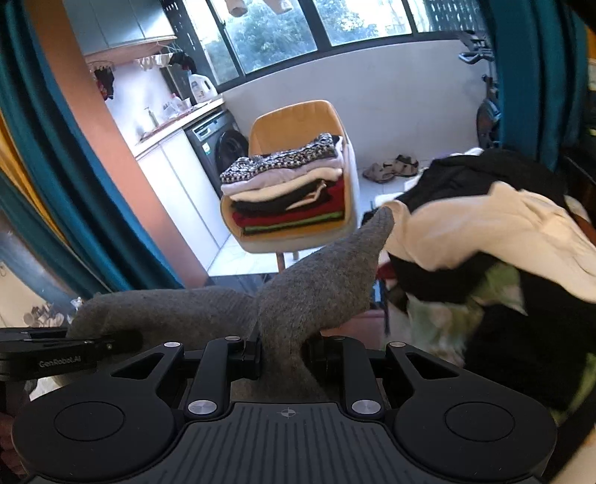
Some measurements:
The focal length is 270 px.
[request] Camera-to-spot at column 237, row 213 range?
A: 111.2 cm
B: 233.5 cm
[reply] A
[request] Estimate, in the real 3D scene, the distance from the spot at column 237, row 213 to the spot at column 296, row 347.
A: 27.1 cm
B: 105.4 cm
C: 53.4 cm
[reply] B
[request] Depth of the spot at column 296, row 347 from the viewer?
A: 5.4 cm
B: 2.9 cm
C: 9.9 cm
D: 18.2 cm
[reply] C
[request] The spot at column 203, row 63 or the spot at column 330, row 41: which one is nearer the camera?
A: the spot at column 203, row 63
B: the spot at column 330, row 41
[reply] B
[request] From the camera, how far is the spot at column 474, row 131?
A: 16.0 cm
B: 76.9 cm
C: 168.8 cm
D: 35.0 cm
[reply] C
